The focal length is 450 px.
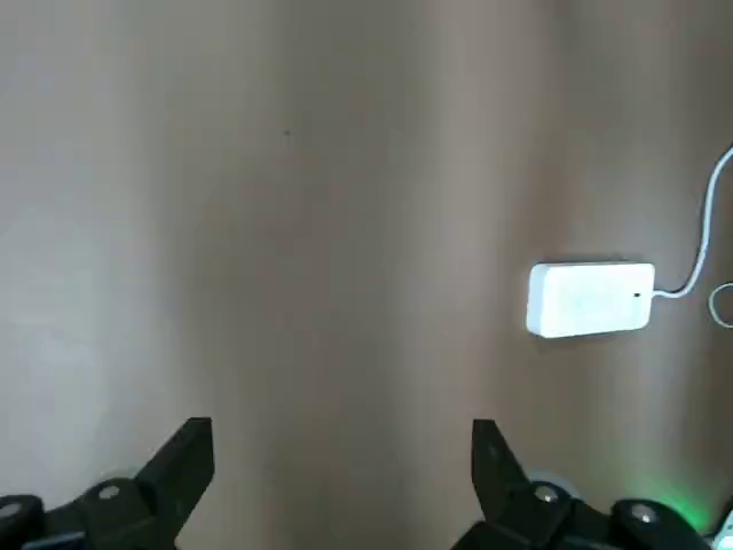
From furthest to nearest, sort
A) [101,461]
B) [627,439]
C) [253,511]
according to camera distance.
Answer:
[627,439] > [253,511] > [101,461]

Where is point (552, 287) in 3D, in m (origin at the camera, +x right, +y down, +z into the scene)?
(0.213, 0.007, 0.512)

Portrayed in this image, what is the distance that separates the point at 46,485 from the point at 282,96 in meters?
0.393

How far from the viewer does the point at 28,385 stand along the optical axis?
358mm

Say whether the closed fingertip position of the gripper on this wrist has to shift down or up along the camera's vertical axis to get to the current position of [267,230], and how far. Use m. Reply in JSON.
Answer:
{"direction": "up", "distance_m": 0.097}

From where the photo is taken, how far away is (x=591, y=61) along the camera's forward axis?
52.3 centimetres

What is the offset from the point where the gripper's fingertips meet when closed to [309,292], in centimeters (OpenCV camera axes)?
(-4.9, -3.9, 28.0)

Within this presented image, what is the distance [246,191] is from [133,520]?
349 mm

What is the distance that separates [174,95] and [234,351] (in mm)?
229

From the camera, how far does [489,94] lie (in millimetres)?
479

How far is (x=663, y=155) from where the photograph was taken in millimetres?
589

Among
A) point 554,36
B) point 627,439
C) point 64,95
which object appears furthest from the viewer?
point 627,439

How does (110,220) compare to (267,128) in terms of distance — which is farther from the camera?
(267,128)

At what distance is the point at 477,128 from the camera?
1.572ft

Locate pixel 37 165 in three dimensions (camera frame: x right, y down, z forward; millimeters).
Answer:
(-255, -89, 339)

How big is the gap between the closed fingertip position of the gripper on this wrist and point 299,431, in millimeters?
321

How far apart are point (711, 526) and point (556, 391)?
484 mm

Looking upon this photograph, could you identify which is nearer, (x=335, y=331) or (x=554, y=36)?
(x=335, y=331)

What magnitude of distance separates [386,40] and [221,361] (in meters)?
0.345

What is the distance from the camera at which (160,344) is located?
0.392 m

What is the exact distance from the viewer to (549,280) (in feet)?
1.667

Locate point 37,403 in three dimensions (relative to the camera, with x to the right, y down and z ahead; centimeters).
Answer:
(-27.3, 10.1, 36.2)

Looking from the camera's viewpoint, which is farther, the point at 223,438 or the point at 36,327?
the point at 223,438

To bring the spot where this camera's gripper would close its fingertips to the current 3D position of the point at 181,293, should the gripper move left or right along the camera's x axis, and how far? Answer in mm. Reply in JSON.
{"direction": "left", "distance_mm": 157}

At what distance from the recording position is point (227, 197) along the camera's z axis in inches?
15.55

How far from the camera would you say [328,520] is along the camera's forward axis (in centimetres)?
48.2

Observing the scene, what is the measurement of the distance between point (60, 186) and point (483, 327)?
436 millimetres
